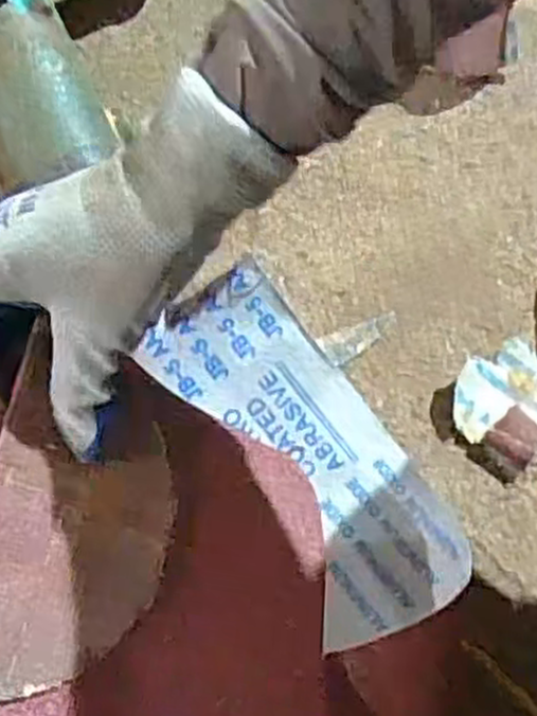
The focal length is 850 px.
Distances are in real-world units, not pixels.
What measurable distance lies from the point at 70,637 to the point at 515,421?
331 millimetres

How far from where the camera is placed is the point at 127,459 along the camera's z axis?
1.188 feet

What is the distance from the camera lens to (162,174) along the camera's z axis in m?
0.290

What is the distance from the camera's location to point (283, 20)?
275mm

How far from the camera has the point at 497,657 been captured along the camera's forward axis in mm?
530

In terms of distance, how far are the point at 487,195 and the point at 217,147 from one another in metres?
0.350

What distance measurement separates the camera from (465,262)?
1.899 ft

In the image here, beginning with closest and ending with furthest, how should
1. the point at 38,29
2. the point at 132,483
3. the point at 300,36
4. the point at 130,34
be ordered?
the point at 300,36, the point at 132,483, the point at 38,29, the point at 130,34

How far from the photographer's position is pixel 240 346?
0.441 meters

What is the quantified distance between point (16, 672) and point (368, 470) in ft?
0.727

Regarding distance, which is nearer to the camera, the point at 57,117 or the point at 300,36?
the point at 300,36

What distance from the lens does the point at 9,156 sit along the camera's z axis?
18.23 inches

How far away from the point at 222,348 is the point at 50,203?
152mm

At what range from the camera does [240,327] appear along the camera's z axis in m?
0.438

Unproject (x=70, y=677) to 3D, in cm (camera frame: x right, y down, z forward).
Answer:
(-7.3, 11.6, 31.4)

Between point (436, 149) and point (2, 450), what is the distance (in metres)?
0.385

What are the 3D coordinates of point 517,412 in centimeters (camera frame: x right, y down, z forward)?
(15.3, 3.3, 55.4)

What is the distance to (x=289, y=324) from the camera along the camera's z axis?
1.455ft

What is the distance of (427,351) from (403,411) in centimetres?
4.3

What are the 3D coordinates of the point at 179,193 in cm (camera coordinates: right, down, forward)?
(-3.1, -5.7, 29.2)

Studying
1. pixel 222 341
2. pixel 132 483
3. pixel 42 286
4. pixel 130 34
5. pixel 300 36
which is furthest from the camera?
pixel 130 34

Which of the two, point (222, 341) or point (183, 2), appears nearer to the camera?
point (222, 341)
